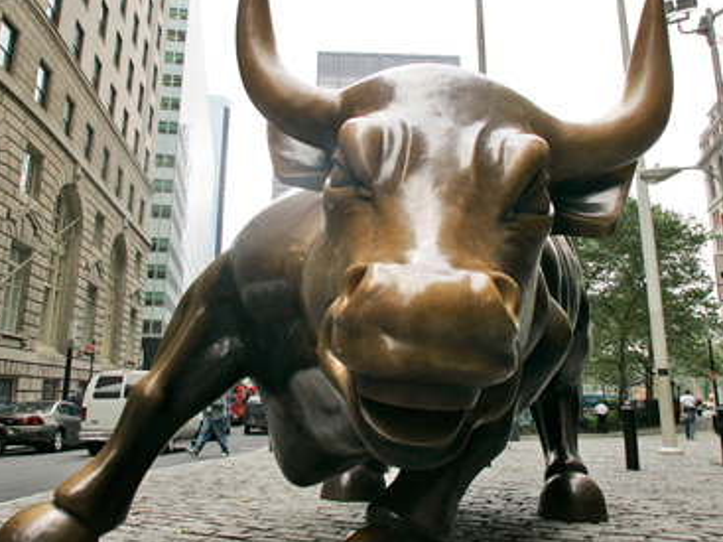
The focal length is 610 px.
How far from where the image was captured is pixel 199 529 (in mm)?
3650

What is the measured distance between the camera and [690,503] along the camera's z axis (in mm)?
5132

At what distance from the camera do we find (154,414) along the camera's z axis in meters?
2.62

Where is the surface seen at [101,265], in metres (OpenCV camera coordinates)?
(-13.16, -0.29, 30.61)

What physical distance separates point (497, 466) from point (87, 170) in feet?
82.7

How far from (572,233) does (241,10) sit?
57.8 inches

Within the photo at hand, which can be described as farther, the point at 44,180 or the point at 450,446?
the point at 44,180

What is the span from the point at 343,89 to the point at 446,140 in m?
0.49

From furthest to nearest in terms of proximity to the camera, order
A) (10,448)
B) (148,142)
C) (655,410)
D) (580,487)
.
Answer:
(148,142)
(655,410)
(10,448)
(580,487)

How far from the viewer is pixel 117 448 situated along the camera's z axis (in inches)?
103

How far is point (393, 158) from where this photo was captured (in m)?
1.89

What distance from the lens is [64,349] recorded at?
87.3ft

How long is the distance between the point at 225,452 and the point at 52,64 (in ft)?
64.9

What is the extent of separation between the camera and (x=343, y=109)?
7.12 feet

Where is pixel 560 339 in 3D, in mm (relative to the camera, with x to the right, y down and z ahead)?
(807, 281, 2454)

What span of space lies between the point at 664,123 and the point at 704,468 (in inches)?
326

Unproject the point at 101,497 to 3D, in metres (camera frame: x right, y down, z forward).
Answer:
(-1.09, 0.95, 2.52)

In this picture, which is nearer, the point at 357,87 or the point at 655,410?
the point at 357,87

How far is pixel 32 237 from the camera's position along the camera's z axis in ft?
74.1

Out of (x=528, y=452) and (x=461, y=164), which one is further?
(x=528, y=452)

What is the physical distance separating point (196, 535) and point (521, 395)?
6.96 feet

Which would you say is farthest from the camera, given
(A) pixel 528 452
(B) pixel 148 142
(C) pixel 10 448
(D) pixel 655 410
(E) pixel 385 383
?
(B) pixel 148 142

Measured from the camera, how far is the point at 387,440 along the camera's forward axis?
1.59 meters
